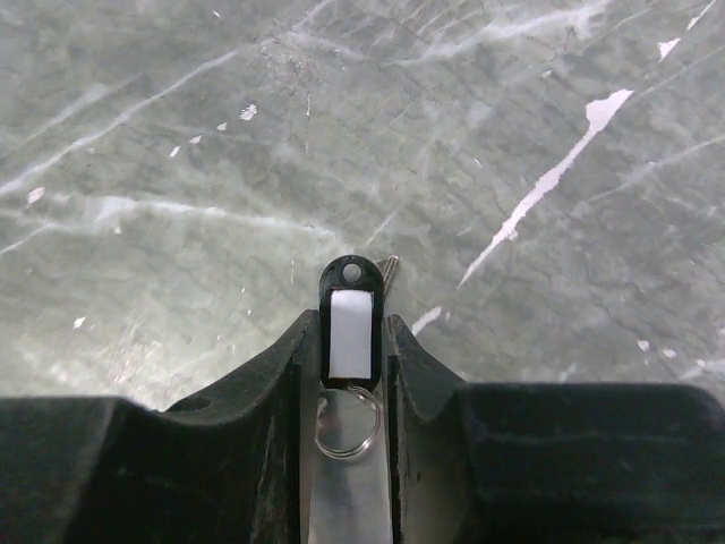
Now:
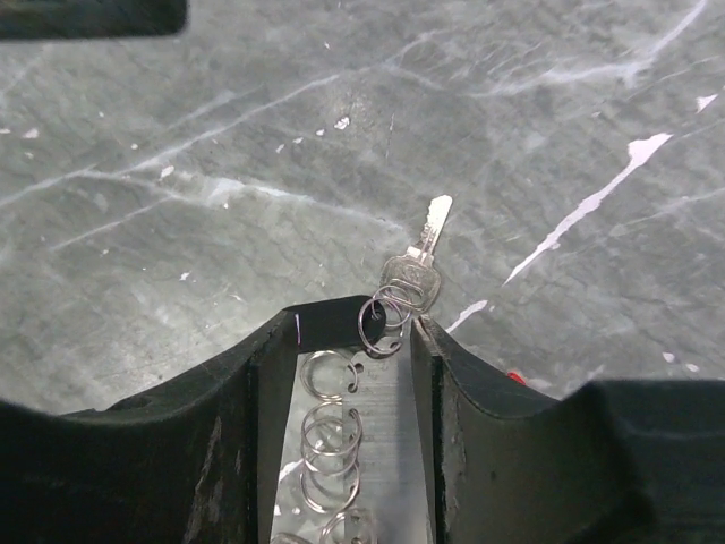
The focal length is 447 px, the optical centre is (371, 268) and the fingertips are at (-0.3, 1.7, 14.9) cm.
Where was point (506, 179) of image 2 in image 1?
[451, 162]
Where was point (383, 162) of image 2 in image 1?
[303, 156]
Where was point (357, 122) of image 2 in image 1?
[266, 110]
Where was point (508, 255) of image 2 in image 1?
[460, 252]
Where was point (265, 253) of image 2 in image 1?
[174, 283]
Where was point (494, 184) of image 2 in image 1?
[437, 169]
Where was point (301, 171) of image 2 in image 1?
[205, 178]
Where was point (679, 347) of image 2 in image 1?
[654, 333]
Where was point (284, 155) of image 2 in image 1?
[182, 160]
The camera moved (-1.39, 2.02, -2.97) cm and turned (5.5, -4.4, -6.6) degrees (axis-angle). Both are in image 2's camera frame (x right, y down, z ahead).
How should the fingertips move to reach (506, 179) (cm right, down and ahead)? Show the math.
In image 1: (451, 162)
Lens distortion: small
With the camera's turn undone = (451, 162) rotated by (-5.5, 4.4, 6.6) degrees = (495, 217)
Shift in y = 217 - 179 = 38 px
Pixels from centre = 217 - 268 = -51 px
Depth = (focal length * move down - pixels from centre * move ahead) / shift = (447 * 2.02 - (-51) * (-2.97)) / 38 = (902.94 - 151.47) / 38 = 751.47 / 38 = 19.8 cm
Right of the camera = (x - centre x) * depth / focal length = (506 - 371) * 19.8 / 447 = 6.0 cm
Down from the camera = (y - centre y) * depth / focal length = (179 - 268) * 19.8 / 447 = -3.9 cm
From the fingertips = (right, down, depth) - fingertips = (6.0, -3.9, 19.8) - (-0.3, 1.7, 14.9) = (6.3, -5.6, 4.9) cm
Between the fingers? no
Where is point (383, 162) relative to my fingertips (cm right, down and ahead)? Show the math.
In image 1: (303, 156)
Lens distortion: small
With the camera's turn undone = (303, 156) rotated by (-5.5, 4.4, 6.6) degrees = (349, 196)
Shift in x = 349 - 383 = -34 px
Pixels from centre = 349 - 371 = -22 px
Depth = (focal length * move right - pixels from centre * move ahead) / shift = (447 * (-1.39) - (-22) * (-2.97)) / (-34) = (-621.33 - 65.34) / (-34) = -686.67 / (-34) = 20.2 cm
Right of the camera = (x - centre x) * depth / focal length = (383 - 371) * 20.2 / 447 = 0.5 cm
Down from the camera = (y - centre y) * depth / focal length = (162 - 268) * 20.2 / 447 = -4.8 cm
From the fingertips = (right, down, depth) - fingertips = (0.5, -4.8, 20.2) - (-0.3, 1.7, 14.9) = (0.8, -6.5, 5.3) cm
Between the fingers? no
